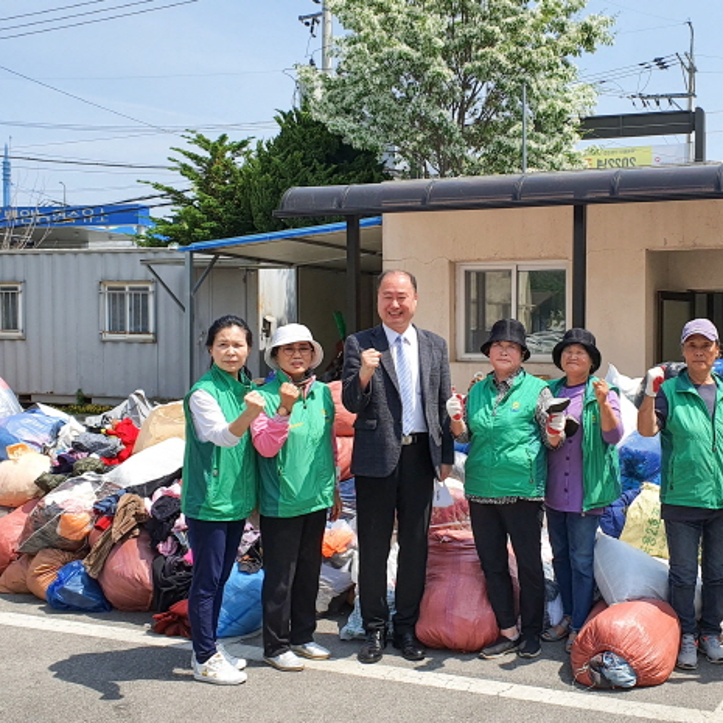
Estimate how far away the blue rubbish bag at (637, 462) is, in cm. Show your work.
Edges: (635, 431), (635, 493)
True size: about 42.2 cm
Size in the image = 493 - 431 = 62 px
Focal length: about 960 px
Depth = focal length * true size / size in the image = 960 * 42.2 / 62 = 653.4 cm
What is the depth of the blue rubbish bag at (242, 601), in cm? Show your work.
Edges: (239, 563), (225, 638)
True size: about 40.8 cm
Size in the image = sqrt((239 - 225)^2 + (638 - 563)^2) = 76 px
Depth = focal length * true size / size in the image = 960 * 40.8 / 76 = 515.4 cm
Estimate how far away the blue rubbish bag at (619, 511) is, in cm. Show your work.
Edges: (640, 486), (616, 538)
True size: about 35.7 cm
Size in the image = sqrt((640 - 616)^2 + (538 - 486)^2) = 57 px
Depth = focal length * true size / size in the image = 960 * 35.7 / 57 = 601.3 cm
